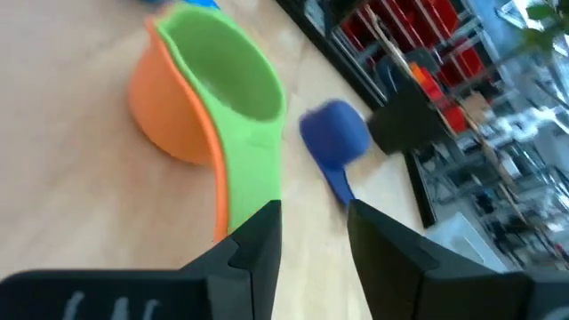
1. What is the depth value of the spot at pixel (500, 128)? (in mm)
2860 mm.
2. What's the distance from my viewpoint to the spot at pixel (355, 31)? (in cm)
337.7 cm.
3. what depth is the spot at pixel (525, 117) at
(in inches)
106.6 in.
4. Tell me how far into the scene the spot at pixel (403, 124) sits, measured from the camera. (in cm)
43.4 cm.
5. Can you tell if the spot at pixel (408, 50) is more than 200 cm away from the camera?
Yes.
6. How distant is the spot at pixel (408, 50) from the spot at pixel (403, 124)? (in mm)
3542 mm.
